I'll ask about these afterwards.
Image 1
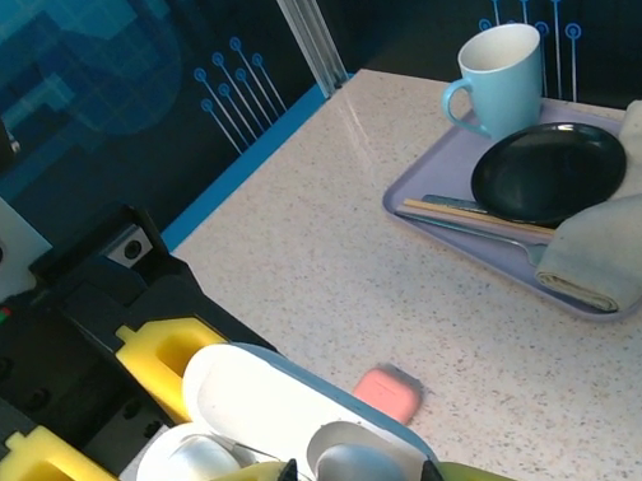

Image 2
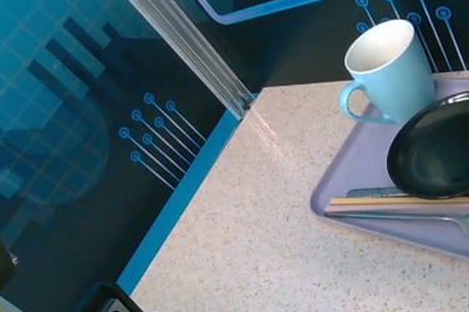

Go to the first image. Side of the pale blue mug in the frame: right.
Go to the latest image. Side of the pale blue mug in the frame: right.
